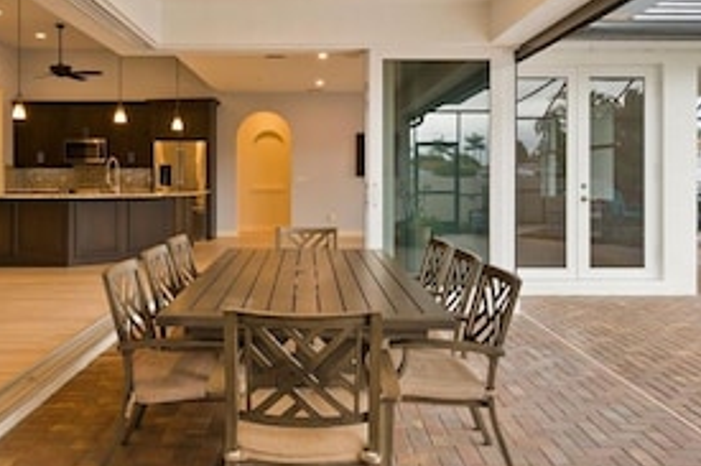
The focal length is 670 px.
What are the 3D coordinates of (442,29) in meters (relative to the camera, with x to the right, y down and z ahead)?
(0.77, -1.77, 5.69)

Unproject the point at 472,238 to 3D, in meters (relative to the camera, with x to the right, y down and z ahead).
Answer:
(1.07, 0.02, 6.10)

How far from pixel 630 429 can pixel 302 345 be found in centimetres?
202

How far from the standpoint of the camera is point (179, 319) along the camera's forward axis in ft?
7.40

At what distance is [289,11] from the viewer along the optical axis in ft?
18.3

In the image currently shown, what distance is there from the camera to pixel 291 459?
1.97m

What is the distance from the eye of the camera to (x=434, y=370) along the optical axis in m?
2.83

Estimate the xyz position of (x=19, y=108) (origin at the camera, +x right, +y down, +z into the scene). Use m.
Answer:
(-4.51, -1.71, 8.79)

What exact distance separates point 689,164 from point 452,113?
253 cm

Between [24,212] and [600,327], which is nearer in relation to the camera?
[600,327]

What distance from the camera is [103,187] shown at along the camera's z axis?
33.1 feet

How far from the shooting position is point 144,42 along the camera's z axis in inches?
213

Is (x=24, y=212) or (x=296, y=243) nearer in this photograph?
(x=296, y=243)

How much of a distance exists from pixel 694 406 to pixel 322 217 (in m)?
8.86

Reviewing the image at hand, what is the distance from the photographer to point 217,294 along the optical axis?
106 inches

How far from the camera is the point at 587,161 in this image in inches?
265

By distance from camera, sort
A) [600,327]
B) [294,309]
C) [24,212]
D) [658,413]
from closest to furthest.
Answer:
[294,309] < [658,413] < [600,327] < [24,212]

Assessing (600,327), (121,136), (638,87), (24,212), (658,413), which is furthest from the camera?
(121,136)

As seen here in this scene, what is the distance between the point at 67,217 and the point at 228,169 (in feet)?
13.5

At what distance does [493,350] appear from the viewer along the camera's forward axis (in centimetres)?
264

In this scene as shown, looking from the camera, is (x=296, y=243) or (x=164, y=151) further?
(x=164, y=151)

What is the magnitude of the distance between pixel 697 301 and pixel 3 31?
8558 millimetres

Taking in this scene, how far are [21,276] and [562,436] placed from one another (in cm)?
610
